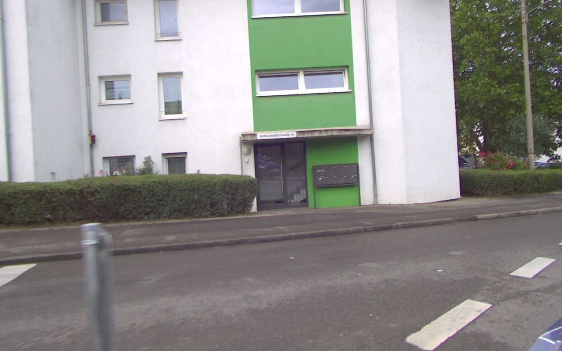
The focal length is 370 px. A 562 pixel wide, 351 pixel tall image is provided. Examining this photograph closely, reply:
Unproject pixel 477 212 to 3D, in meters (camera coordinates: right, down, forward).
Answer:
(5.78, 1.03, 11.35)

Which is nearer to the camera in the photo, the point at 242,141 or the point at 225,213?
the point at 225,213

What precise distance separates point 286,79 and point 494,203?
897cm

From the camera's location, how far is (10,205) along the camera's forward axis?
28.3ft

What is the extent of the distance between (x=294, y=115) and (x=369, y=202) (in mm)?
4024

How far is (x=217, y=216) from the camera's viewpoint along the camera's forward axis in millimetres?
10446

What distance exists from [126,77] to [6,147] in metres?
4.65

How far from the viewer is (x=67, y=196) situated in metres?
8.88

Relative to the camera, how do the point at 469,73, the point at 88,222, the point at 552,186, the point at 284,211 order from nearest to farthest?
the point at 88,222, the point at 284,211, the point at 552,186, the point at 469,73

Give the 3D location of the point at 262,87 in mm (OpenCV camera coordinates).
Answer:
(-786, -3616, 15547)

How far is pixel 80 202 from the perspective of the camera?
9.13 meters

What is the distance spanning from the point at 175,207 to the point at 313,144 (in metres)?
5.54

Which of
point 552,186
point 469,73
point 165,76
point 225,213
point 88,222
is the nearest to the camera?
point 88,222

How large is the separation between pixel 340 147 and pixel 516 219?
18.1 ft

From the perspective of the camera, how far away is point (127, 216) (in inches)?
383

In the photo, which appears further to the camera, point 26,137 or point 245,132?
point 245,132

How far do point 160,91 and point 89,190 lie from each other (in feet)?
16.5

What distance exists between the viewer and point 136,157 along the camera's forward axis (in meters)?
12.7

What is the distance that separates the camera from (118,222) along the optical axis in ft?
30.9

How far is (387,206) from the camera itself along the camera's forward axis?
41.1 ft

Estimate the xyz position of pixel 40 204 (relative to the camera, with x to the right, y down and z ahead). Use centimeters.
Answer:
(-591, 69, 869)

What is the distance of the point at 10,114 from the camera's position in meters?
9.33
